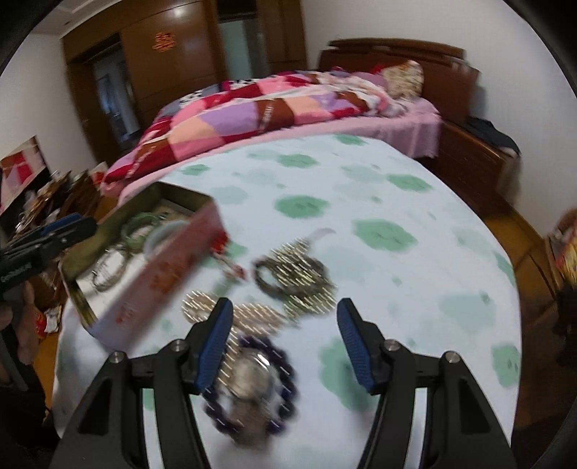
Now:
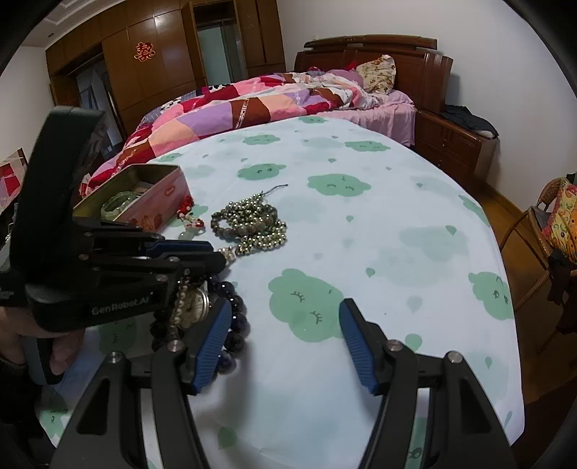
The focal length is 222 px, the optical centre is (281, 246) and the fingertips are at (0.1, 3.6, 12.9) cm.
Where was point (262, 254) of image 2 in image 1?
[311, 319]
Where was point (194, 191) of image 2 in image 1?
[227, 222]
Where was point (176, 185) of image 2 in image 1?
[209, 219]
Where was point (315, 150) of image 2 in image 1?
[357, 183]
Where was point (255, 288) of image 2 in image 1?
[306, 358]
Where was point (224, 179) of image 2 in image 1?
[261, 211]
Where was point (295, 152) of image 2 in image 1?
[335, 184]
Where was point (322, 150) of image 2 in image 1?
[364, 185]
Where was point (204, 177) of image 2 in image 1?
[237, 204]
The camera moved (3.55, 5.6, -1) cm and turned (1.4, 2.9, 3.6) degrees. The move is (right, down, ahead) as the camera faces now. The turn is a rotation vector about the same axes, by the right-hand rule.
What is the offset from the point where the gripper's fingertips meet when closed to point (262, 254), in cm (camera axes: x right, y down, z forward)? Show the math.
Match in image 1: (311, 319)
Lens distortion: small
Without the rotation = (311, 319) rotated by (-1.4, -2.9, -3.6) degrees = (305, 323)
Disparity in y = 323 - 254 = 69 px
Pixels from centre = 323 - 246 = 77 px
Depth = (focal length * move down - pixels from centre * move ahead) / disparity = (222 * 5.6 - 77 * (-1)) / 69 = (1243.2 - (-77)) / 69 = 1320.2 / 69 = 19.1 cm
Right of the camera = (x - centre x) * depth / focal length = (262 - 281) * 19.1 / 222 = -1.6 cm
Down from the camera = (y - centre y) * depth / focal length = (254 - 246) * 19.1 / 222 = 0.7 cm
From the fingertips = (right, down, depth) - fingertips = (-1.6, 0.7, 19.1) - (0.1, 3.6, 12.9) = (-1.7, -2.9, 6.2) cm
Between the fingers? no
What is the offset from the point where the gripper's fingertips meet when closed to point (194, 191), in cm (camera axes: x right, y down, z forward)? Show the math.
Match in image 1: (227, 222)
Lens distortion: too large to triangulate
Estimated depth ≈ 27.8 cm
Right of the camera ≈ -11.9 cm
Down from the camera ≈ -7.5 cm
From the fingertips = (right, down, depth) - fingertips = (-11.9, -7.5, 27.8) - (0.1, 3.6, 12.9) = (-12.0, -11.1, 14.9) cm
Between the fingers? no
